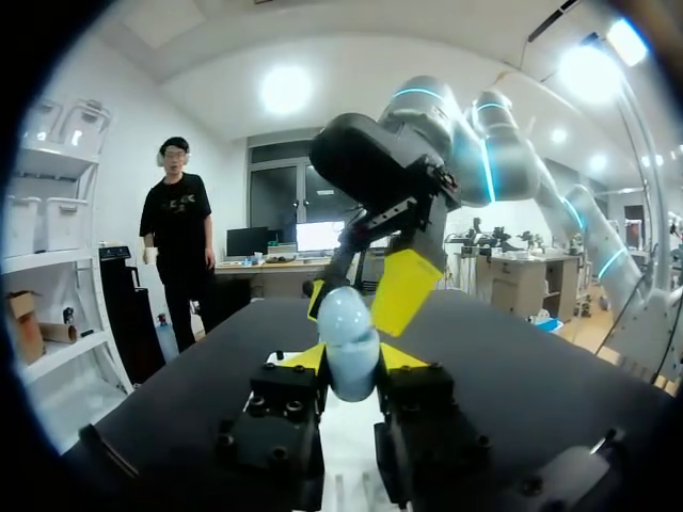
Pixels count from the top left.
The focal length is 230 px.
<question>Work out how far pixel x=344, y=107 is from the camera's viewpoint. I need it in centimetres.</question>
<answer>Looks like 217.8 centimetres.</answer>
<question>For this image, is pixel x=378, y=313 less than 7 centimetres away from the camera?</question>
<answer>no</answer>
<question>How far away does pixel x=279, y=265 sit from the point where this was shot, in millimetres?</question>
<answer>It's 2137 millimetres away.</answer>
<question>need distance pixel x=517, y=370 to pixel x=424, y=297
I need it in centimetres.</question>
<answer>Roughly 24.1 centimetres.</answer>
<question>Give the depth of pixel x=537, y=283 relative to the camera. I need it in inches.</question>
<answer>It's 50.3 inches away.</answer>
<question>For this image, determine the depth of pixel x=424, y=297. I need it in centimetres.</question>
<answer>About 10.4 centimetres from the camera.</answer>
